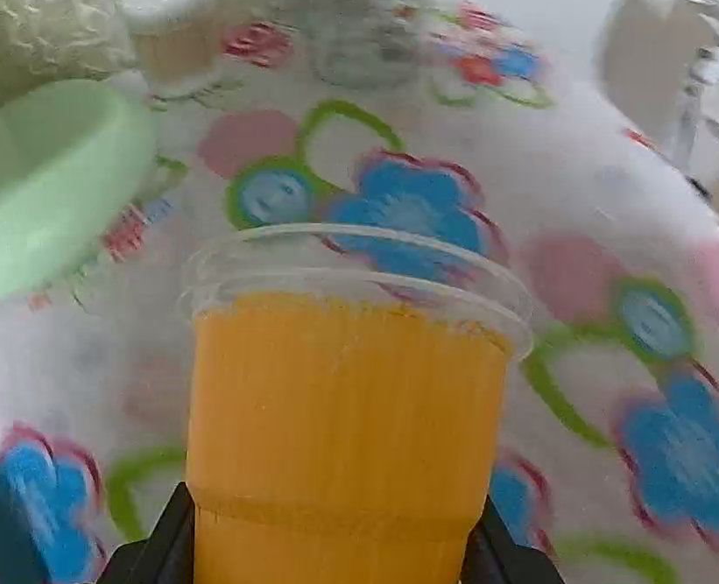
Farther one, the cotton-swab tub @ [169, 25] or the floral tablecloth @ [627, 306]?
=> The cotton-swab tub.
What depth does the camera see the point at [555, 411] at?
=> 21 centimeters.
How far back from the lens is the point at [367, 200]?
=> 27 centimeters.
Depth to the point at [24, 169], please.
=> 26 centimeters.
